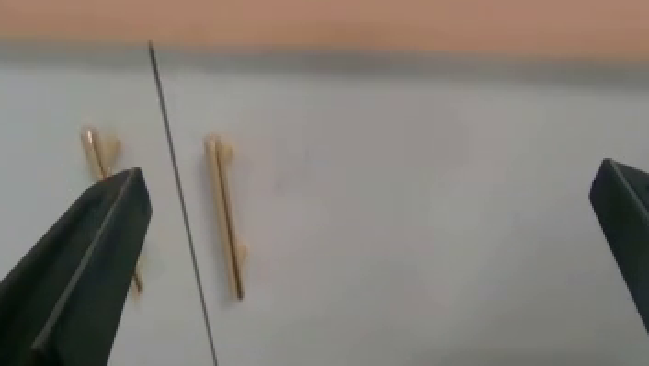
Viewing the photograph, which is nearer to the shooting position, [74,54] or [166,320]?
[74,54]

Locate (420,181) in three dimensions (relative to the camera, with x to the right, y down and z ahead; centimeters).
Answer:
(6.2, -0.1, 39.3)

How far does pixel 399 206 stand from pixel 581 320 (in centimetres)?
19.2

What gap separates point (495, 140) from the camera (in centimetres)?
36.5

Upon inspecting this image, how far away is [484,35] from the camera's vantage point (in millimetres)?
316

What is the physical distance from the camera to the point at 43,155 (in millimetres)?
410

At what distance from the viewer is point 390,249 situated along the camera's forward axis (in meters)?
0.439

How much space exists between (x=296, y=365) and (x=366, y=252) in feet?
0.572

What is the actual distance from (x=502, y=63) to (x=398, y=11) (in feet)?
0.212

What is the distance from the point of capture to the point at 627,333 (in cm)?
47.8

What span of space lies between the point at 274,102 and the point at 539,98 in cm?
15.5

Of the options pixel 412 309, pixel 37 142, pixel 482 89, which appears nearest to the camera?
pixel 482 89

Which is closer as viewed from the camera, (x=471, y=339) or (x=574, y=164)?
(x=574, y=164)

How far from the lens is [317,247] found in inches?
17.53

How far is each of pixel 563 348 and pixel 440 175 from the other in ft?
0.737

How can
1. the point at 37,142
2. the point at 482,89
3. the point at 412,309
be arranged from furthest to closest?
the point at 412,309, the point at 37,142, the point at 482,89

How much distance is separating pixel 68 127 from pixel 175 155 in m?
0.071

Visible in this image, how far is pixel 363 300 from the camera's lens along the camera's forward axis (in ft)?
1.580

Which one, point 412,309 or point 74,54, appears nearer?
point 74,54

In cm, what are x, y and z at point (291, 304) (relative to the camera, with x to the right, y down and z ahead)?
(-2.8, 10.2, 49.5)

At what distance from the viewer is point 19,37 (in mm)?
345

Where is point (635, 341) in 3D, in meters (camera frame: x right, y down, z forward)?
(0.256, 0.131, 0.481)

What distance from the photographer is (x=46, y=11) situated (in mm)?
336
